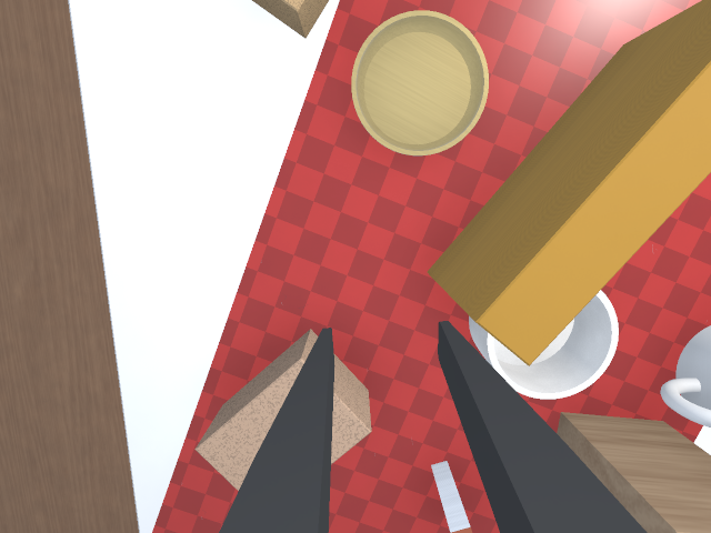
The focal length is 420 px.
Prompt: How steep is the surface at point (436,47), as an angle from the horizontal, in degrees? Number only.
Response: 0

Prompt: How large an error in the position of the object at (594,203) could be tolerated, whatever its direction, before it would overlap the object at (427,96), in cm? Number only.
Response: 4.1

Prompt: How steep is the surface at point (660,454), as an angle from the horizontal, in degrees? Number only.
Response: 90

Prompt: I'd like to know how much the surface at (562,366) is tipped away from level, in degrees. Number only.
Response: 89

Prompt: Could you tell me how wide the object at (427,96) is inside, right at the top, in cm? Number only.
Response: 8.0

